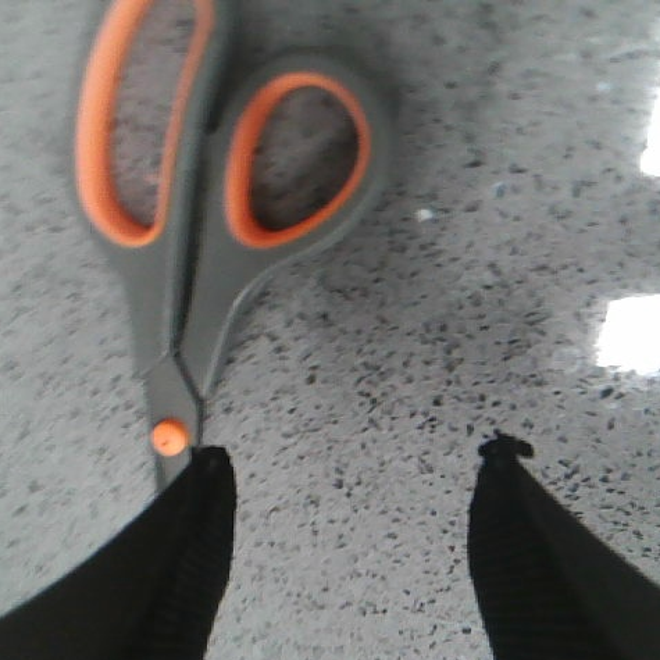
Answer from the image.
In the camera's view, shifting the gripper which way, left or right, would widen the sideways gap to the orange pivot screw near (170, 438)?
right
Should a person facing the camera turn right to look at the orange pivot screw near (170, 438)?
yes
